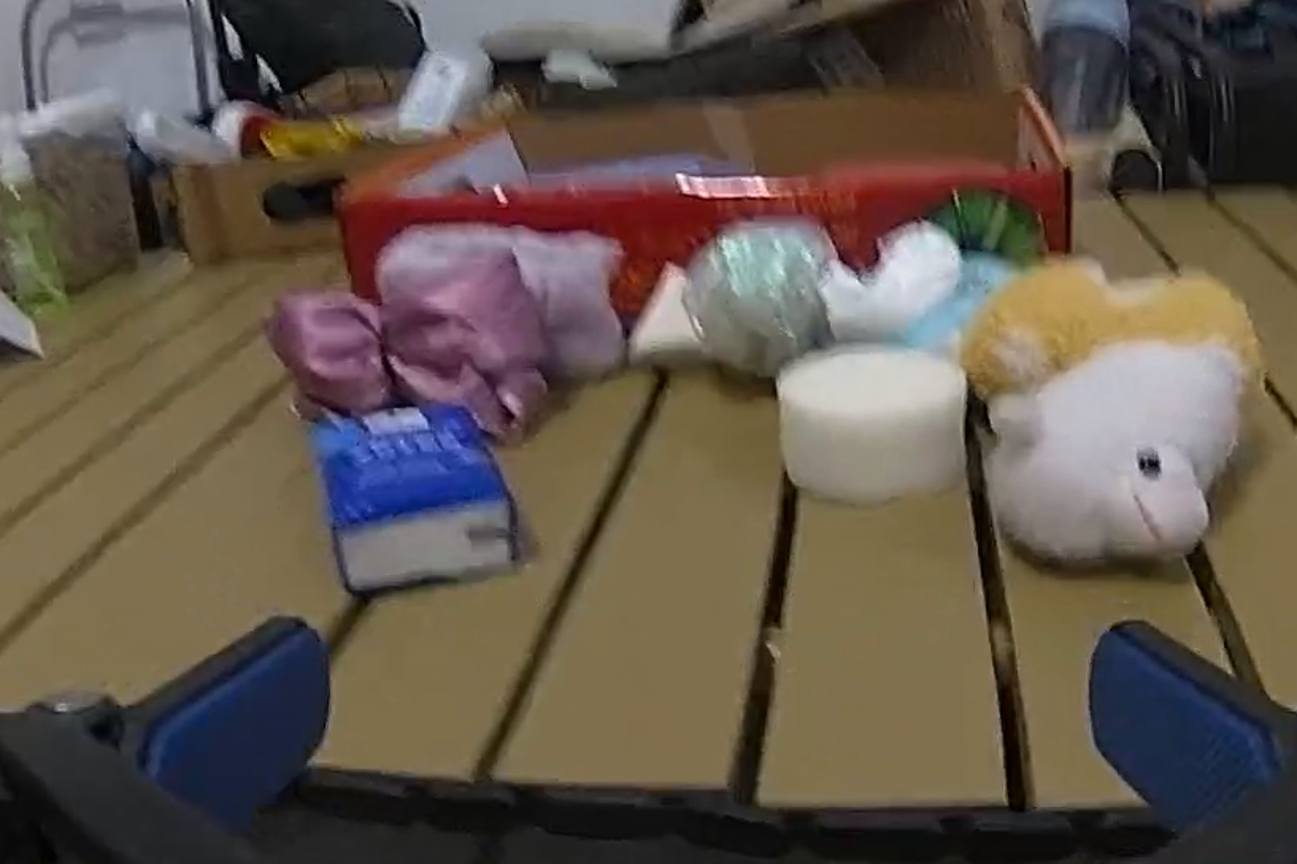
If the white round sponge is pushed straight away from the yellow-and-white plush toy, which way does the white round sponge slide in the image, right or left?
left

Suppose a fan blew on the yellow-and-white plush toy from the side that faces the centre of the picture. Which way would it get pushed, right or left?
right

